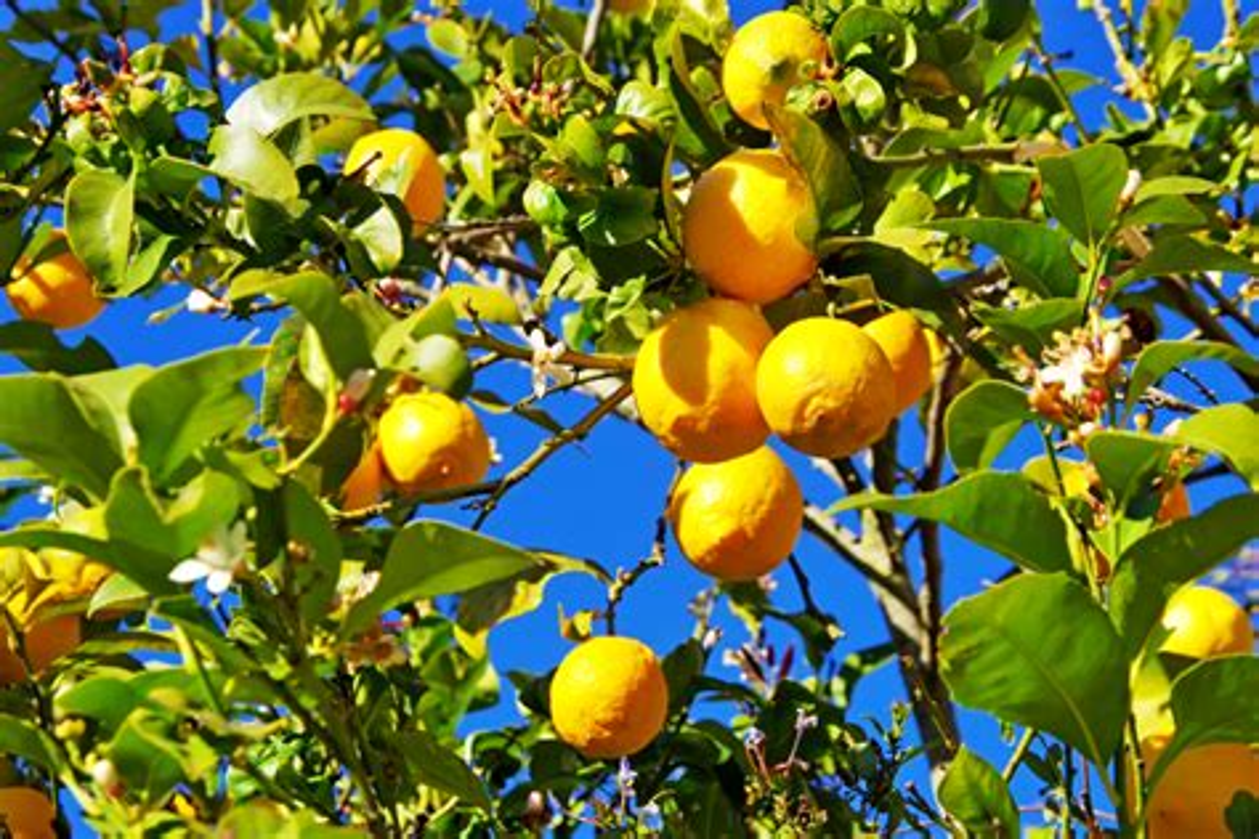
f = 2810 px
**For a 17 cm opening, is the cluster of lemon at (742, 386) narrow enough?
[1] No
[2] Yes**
2

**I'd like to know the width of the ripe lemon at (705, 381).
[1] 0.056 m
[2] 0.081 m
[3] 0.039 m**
1

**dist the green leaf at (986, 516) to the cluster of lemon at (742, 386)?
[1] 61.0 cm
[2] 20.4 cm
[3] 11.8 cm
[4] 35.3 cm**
2

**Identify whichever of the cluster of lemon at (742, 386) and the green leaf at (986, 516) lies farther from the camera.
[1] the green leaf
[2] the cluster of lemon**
2

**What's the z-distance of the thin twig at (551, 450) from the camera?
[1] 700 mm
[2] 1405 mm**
2

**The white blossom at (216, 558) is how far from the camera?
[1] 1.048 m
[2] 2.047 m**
1

